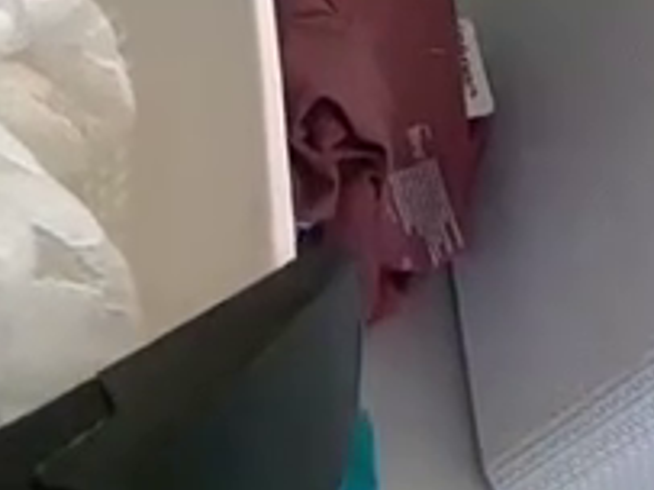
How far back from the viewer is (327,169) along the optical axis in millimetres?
386

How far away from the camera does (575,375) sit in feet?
1.35

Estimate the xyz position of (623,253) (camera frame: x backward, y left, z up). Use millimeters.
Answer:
(-400, -117, -4)

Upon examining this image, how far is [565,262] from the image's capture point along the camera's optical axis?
1.425 ft

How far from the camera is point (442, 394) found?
0.47 m

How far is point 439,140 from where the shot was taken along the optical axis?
1.463ft

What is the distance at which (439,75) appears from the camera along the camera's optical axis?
17.83 inches

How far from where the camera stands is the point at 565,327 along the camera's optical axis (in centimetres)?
42.5

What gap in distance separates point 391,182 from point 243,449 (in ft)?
1.09

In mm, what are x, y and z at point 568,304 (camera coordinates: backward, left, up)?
(-426, -101, -25)

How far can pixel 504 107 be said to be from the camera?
0.51 m

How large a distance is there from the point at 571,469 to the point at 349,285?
35.4 cm

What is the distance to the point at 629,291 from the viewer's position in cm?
39.2

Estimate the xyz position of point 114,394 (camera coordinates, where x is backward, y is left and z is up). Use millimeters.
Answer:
(-77, 14, -10)
